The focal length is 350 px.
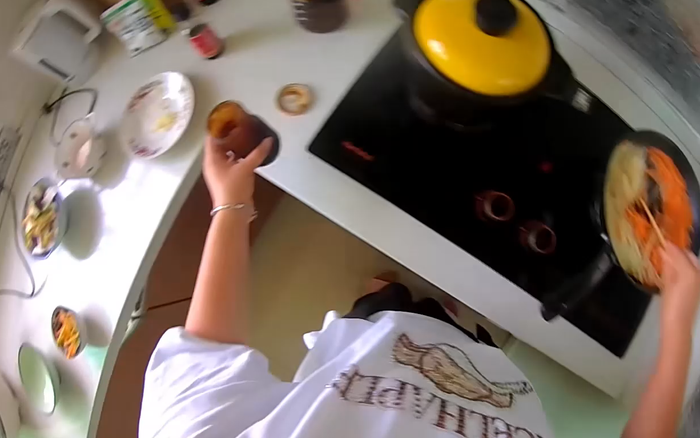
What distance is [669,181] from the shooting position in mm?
428

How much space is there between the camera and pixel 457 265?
54.1cm

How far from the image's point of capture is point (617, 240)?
436 mm

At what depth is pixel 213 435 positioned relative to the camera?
18.8 cm

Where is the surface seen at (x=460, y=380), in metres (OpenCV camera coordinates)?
(0.107, 0.157, 0.306)

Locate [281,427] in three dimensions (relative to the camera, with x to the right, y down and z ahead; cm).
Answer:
(-4.8, 13.5, 19.8)

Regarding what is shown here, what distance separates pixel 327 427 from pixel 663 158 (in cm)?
66.3

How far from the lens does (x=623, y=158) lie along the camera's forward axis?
0.435 m

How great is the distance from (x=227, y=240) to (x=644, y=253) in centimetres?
62.9

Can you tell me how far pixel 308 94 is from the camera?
1.910 ft

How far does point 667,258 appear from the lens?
0.302m

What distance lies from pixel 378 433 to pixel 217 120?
14.72 inches

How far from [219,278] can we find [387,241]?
0.891 feet

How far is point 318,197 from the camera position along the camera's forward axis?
56.3cm

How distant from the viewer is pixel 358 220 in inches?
21.89

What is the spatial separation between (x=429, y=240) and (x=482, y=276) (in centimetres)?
10.7

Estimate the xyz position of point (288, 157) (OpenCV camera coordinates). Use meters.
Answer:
(-0.101, -0.101, 0.569)
